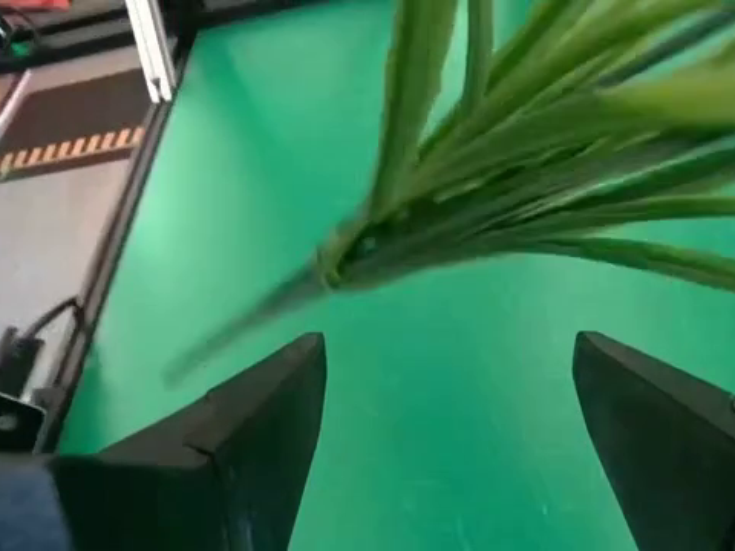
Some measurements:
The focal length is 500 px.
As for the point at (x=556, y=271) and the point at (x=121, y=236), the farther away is the point at (x=121, y=236).
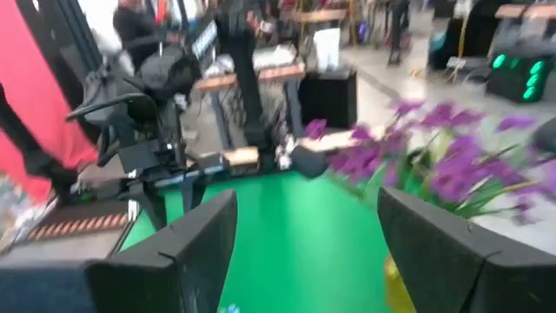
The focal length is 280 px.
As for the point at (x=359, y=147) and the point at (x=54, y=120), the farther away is the point at (x=54, y=120).
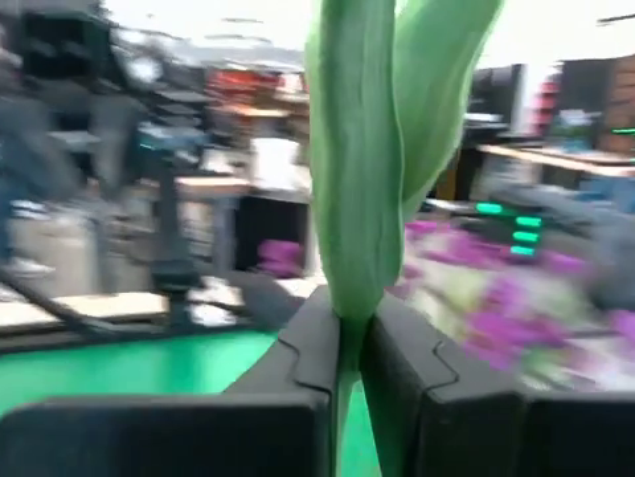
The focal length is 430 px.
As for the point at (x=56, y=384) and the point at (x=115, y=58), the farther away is the point at (x=56, y=384).
